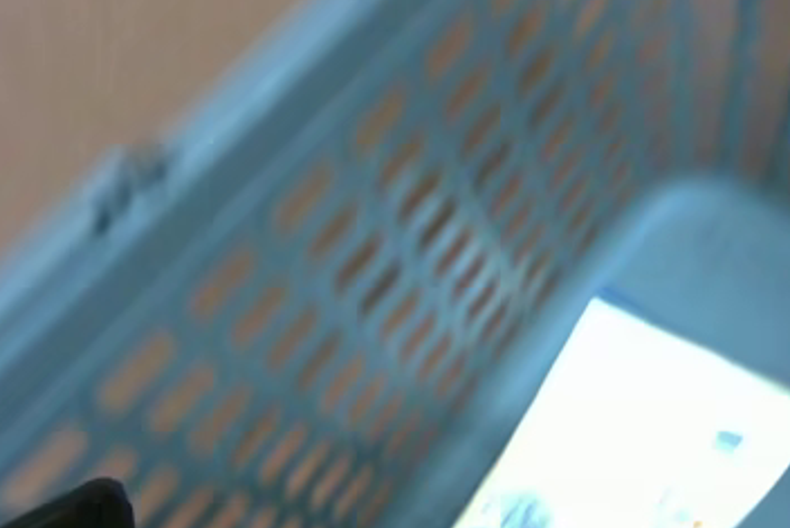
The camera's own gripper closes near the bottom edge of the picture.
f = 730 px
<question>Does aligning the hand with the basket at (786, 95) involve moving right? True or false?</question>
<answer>true</answer>
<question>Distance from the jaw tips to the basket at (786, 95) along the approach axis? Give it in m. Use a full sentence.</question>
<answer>In the pointing direction, the distance still to close between the jaws and the basket at (786, 95) is 0.266m.</answer>
